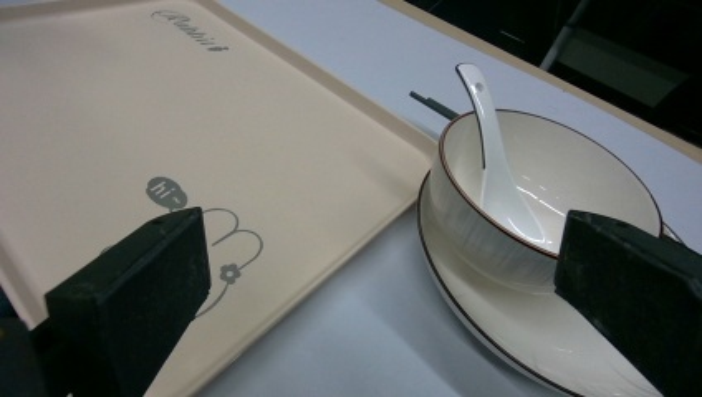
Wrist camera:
the white bowl seen at (570, 189) camera distance: 23 cm
spatial distance the white ceramic spoon seen at (495, 157) to the white bowl seen at (570, 189): 6 cm
the surface at (181, 95) distance to camera: 29 cm
the surface at (199, 166)–the surface at (691, 199) distance: 42 cm
depth reading for the white ceramic spoon seen at (495, 157): 22 cm
the surface at (482, 169) or the surface at (535, 247) nearer camera: the surface at (535, 247)
the surface at (50, 63) / the surface at (598, 189) distance: 41 cm
